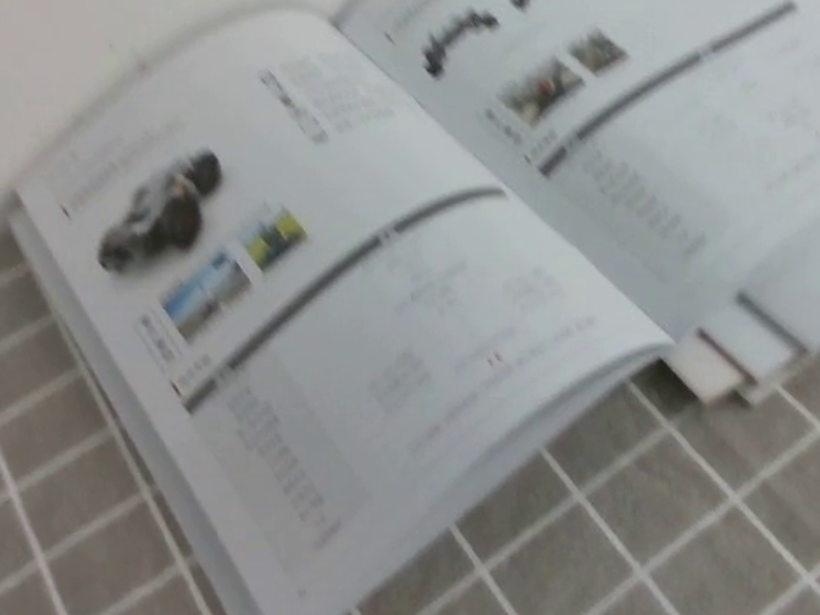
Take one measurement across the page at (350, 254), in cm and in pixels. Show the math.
Actual size ≈ 18.4 cm
Edge pixels: (151, 419), (469, 156)
Size in pixels = sqrt((469 - 151)^2 + (419 - 156)^2) = 413 px
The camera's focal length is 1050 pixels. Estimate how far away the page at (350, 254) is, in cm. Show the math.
Distance = focal length * actual size / size in pixels = 1050 * 18.4 / 413 = 46.8 cm
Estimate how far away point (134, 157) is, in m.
0.54
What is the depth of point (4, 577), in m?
0.43
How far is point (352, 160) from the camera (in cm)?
50.6
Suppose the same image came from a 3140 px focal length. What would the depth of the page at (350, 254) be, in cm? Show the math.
Distance = focal length * actual size / size in pixels = 3140 * 18.4 / 413 = 139.9 cm
